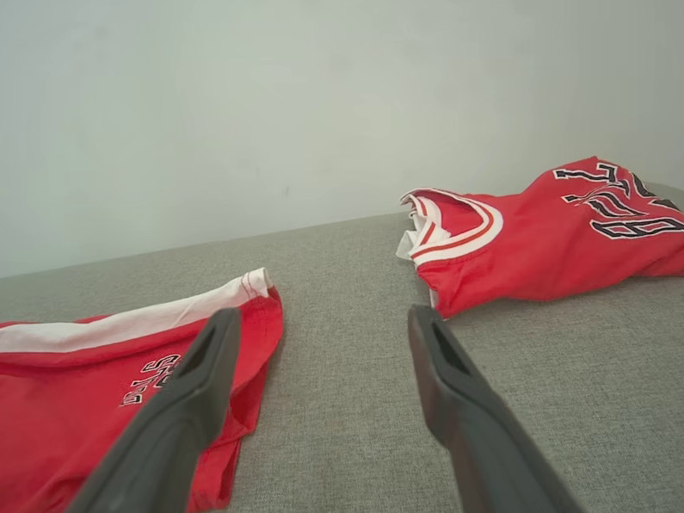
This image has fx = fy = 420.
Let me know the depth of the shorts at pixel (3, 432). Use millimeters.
About 225 mm.
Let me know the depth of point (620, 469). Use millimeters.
About 184 mm.
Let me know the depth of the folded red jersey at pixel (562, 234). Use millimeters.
About 288 mm.
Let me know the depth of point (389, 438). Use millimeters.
About 215 mm.
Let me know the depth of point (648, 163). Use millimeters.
About 568 mm.
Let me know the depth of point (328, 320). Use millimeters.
About 297 mm.
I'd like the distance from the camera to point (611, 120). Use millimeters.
About 543 mm.
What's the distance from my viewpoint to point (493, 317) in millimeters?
About 275 mm.
